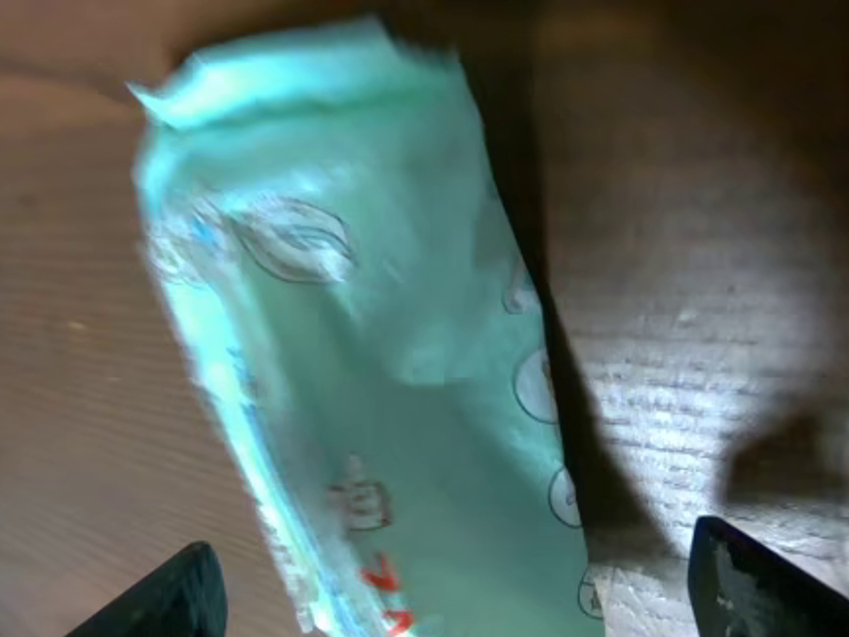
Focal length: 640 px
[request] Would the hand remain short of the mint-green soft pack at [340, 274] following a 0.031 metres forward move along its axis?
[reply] no
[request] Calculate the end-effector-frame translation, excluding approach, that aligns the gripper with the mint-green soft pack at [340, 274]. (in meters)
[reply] 0.013 metres to the left, 0.044 metres up
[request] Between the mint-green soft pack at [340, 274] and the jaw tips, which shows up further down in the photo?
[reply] the jaw tips
